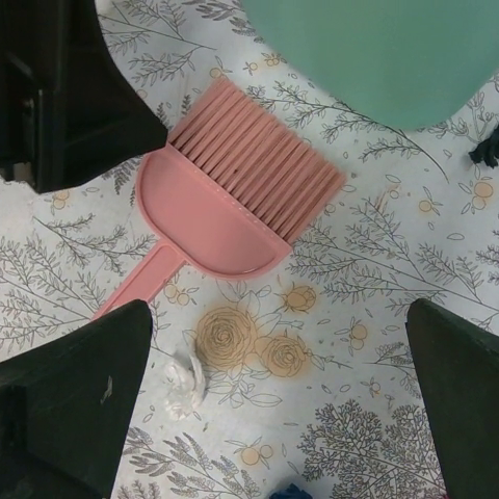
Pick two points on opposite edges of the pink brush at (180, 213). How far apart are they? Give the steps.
True size ≈ 10.7 cm
Opposite edges: (137, 178), (255, 275)
Size in pixels = √((255 − 137)² + (275 − 178)²) = 153 px
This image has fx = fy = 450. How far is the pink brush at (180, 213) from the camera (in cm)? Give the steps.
Distance = focal length × true size ÷ size in pixels = 450 × 10.7 ÷ 153 = 31.5 cm
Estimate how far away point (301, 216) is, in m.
0.306
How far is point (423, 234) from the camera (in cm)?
30.7
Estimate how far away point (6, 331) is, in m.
0.304
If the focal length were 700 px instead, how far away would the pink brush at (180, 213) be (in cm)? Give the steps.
Distance = focal length × true size ÷ size in pixels = 700 × 10.7 ÷ 153 = 49.0 cm
